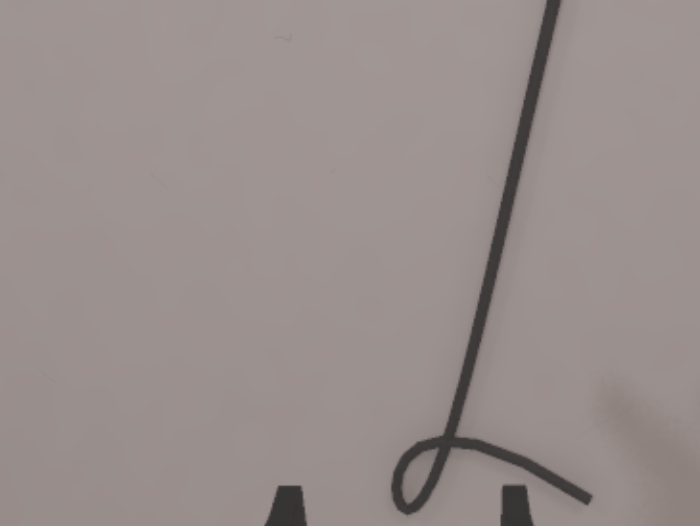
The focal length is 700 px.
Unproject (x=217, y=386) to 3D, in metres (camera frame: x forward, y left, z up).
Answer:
(0.466, 0.084, -0.080)

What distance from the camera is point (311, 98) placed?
0.396 m

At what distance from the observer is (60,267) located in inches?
19.42

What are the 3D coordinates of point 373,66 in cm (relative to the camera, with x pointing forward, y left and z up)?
(37.8, -1.3, 10.4)

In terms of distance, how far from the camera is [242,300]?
1.455 feet

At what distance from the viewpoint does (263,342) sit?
445 millimetres

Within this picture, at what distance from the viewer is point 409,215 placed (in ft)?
1.274

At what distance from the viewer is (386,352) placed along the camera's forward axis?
41.3 cm

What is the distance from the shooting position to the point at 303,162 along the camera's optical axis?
40.6 cm

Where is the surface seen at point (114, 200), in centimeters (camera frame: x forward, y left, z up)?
(46.3, 14.5, 3.8)

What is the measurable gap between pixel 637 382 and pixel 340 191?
194 millimetres

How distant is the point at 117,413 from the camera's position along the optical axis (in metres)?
0.505

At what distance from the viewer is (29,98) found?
470 mm
